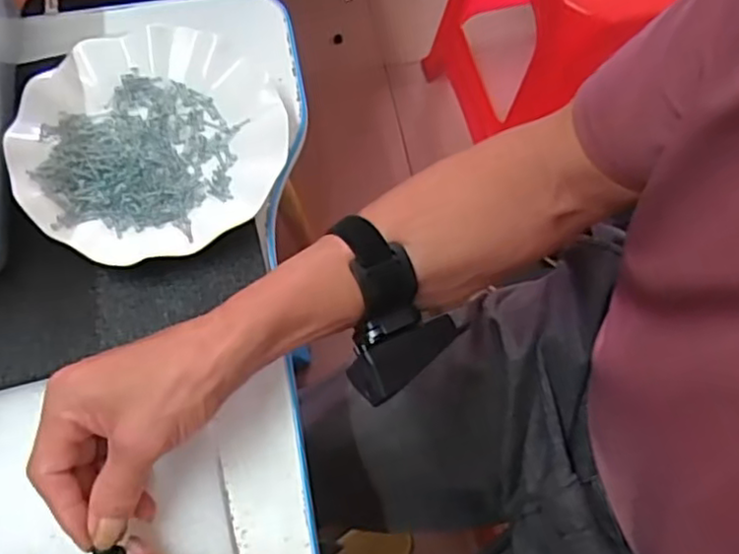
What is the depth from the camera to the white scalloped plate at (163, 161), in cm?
47.1
